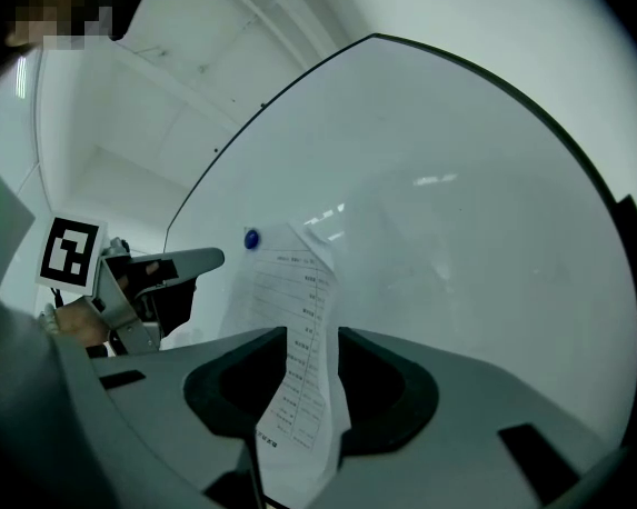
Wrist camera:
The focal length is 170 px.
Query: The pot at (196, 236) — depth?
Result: Not in frame
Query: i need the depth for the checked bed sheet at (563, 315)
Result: Not in this picture
Query: Estimate the camera's range to the curling sheet at (300, 398).
Result: About 14.1 centimeters
Query: Camera distance of the spot at pixel (167, 205)?
Result: About 232.2 centimeters
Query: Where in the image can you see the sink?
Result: Not found
Query: please estimate depth for the spot at pixel (259, 150)
Result: About 31.3 centimeters
